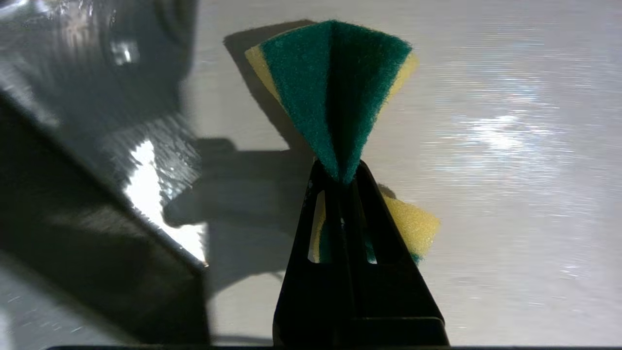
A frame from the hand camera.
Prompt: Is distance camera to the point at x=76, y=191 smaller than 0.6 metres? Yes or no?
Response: Yes.

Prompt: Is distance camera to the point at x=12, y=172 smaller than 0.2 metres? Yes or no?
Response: No.

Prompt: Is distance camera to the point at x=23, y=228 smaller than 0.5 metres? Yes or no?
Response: Yes.

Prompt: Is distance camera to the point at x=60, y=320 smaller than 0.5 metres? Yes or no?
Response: Yes.

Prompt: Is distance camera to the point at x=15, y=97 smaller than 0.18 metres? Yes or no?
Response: No.

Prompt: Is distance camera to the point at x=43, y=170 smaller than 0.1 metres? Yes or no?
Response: No.

